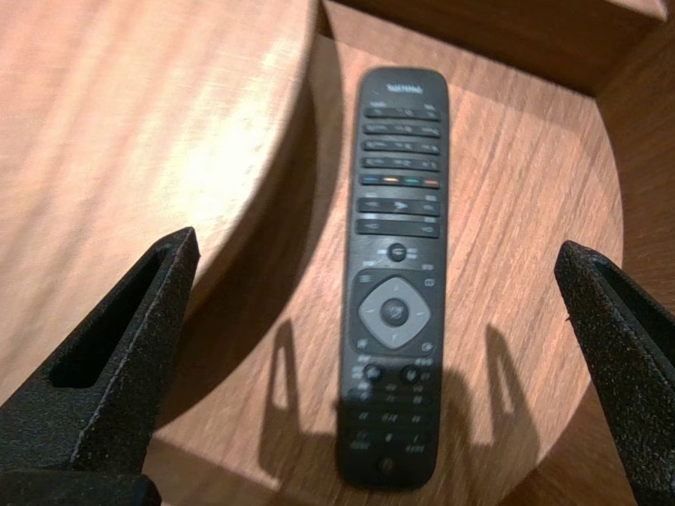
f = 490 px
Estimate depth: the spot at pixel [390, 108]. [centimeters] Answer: 24.6
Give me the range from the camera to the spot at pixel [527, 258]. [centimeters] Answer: 24.9
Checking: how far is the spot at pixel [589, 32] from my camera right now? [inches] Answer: 8.8
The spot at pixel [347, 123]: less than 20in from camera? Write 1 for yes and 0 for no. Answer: 1
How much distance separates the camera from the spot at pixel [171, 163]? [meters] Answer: 0.181
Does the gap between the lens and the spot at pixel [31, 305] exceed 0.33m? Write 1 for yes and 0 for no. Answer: 0
